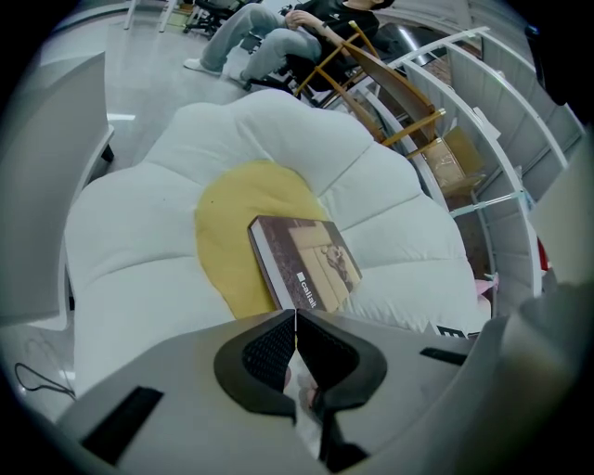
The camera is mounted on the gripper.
From the camera's viewpoint, the farther of the spot at <193, 188> and the spot at <316, 136> is the spot at <316, 136>.
Of the spot at <231, 139> and the spot at <241, 293>, the one nearer the lens is the spot at <241, 293>.
In this image, the depth of the spot at <202, 297> is roughly 13.9 cm.
